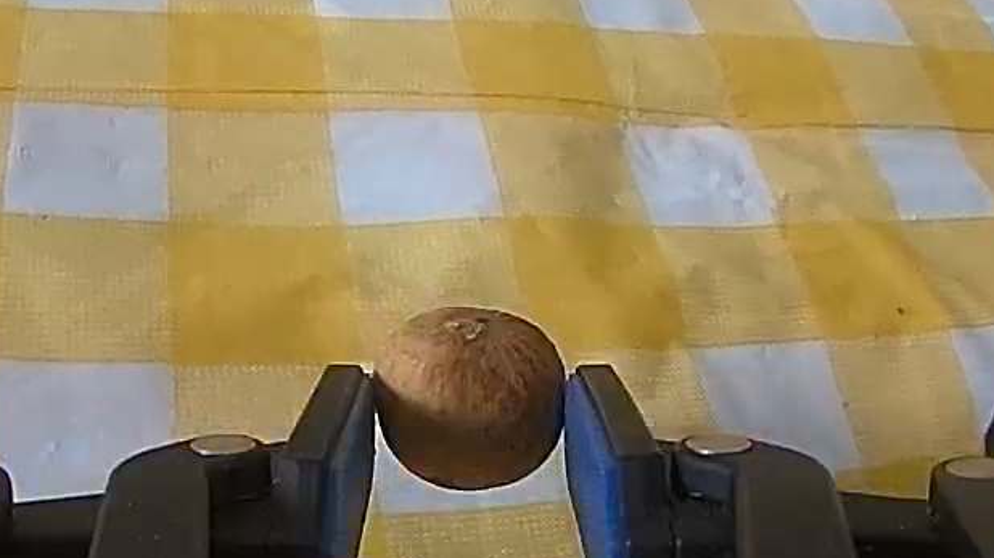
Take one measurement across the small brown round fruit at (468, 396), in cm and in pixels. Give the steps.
True size ≈ 2.2 cm
Opposite edges: (468, 307), (468, 489)
Size in the image = 489 - 307 = 182 px
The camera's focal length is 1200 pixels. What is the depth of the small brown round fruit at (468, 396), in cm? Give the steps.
Distance from the camera = focal length × true size / size in the image = 1200 × 2.2 / 182 = 14.5 cm
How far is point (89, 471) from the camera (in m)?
0.178
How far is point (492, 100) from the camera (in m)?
0.255
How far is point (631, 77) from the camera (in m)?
0.270
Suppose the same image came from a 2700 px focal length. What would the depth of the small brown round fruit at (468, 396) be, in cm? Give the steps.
Distance from the camera = focal length × true size / size in the image = 2700 × 2.2 / 182 = 32.6 cm
